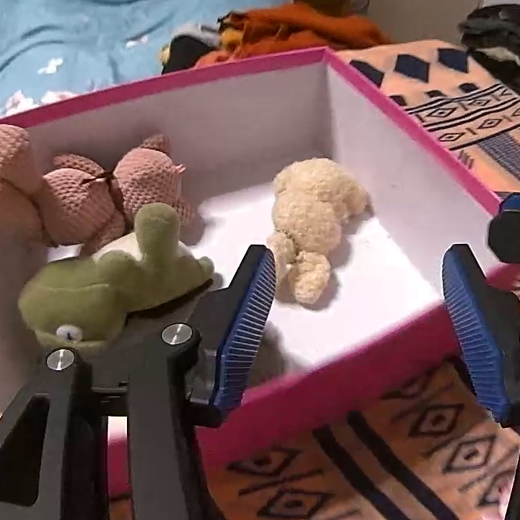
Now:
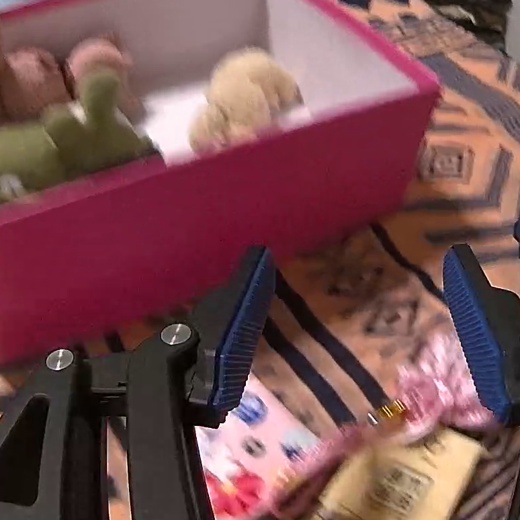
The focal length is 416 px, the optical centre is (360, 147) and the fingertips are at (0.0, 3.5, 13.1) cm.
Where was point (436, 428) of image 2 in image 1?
out of view
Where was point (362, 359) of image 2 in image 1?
[442, 495]
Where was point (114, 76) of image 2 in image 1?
[171, 210]
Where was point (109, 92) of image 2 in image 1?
[167, 231]
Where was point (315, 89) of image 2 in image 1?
[387, 202]
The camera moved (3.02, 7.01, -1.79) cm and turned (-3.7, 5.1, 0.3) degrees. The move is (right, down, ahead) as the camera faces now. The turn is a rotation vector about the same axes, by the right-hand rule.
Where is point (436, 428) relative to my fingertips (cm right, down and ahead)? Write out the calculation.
Same point in image 1: out of view, so can't triangulate
Depth by eye ≈ 15.7 cm
Right of the camera ≈ 3.5 cm
Down from the camera ≈ 12.9 cm
Offset = (right, down, depth) - fingertips = (3.5, 12.9, 15.7) - (0.0, 3.5, 13.1) = (3.5, 9.4, 2.6) cm
If I closed now, would that point be between the fingertips? no
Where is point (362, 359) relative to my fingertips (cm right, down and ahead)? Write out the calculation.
Same point in image 1: (442, 495)
Lens distortion: too large to triangulate
Depth by eye ≈ 20.2 cm
Right of the camera ≈ 0.1 cm
Down from the camera ≈ 11.4 cm
Offset = (right, down, depth) - fingertips = (0.1, 11.4, 20.2) - (0.0, 3.5, 13.1) = (0.1, 7.9, 7.1) cm
If I closed now, would that point be between the fingertips? no
